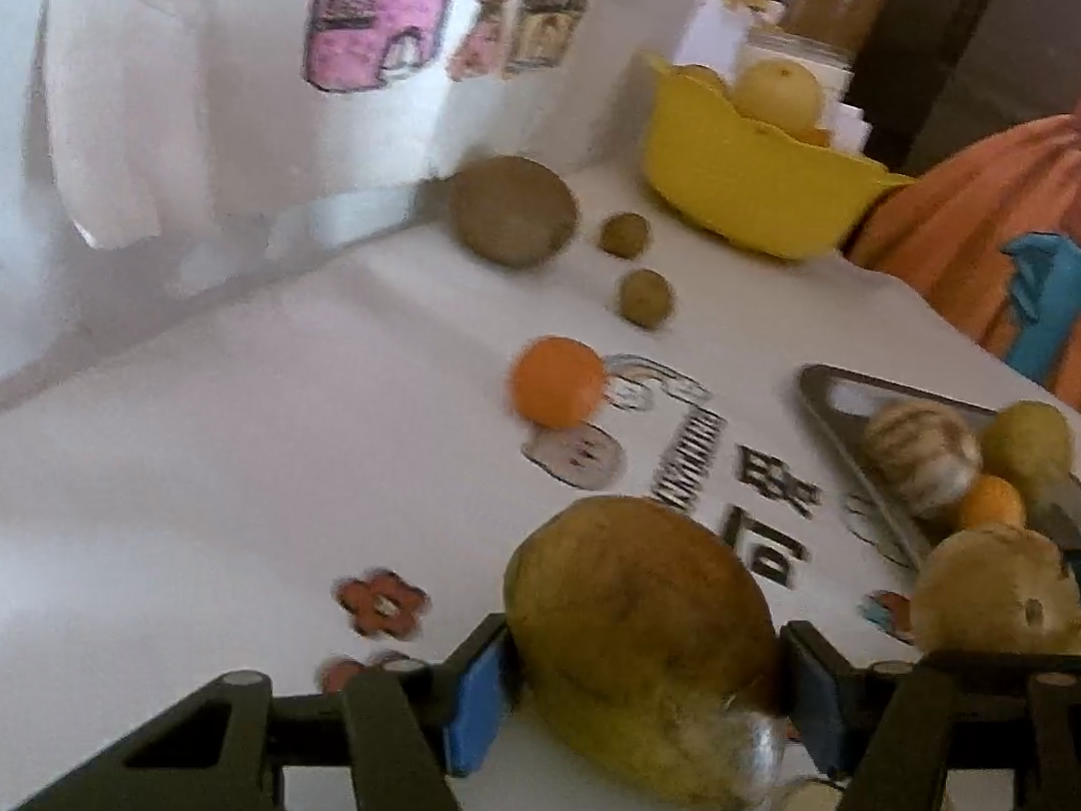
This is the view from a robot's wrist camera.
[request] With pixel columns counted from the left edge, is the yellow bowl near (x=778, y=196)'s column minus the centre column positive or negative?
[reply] positive
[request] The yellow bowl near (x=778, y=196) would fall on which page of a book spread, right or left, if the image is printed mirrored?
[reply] left
